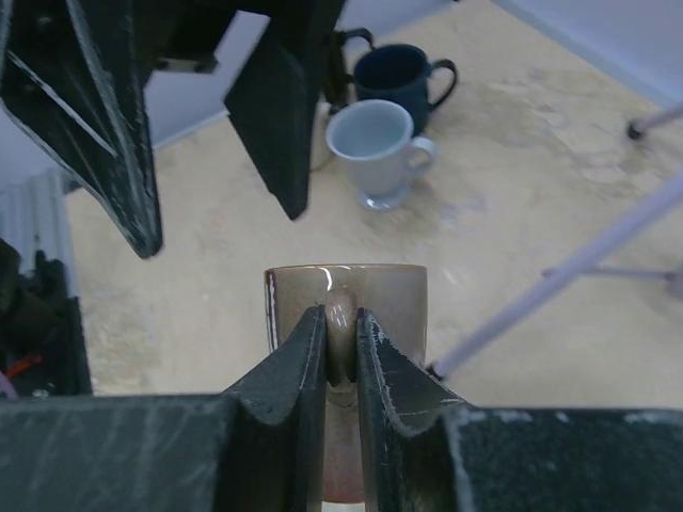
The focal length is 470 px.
> The point at (393, 395) and the point at (543, 26): which one is nearer to the camera? Answer in JSON.
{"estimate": "point at (393, 395)"}
> Which sits closer to the camera, the point at (191, 216) or the point at (312, 293), in this frame? Answer in JSON.
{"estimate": "point at (312, 293)"}
> Work out how far the point at (312, 293) is from the point at (543, 26). (in mm) No need to be exact. Answer in JSON.
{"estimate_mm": 668}
> In this picture, how far from the camera is the point at (140, 121)? (in mm) No need to be exact. Answer in JSON.
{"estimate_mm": 152}
> For my depth test, please say which of the point at (635, 299) and the point at (24, 225) is the farther object. Answer in JSON.
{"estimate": "point at (24, 225)"}
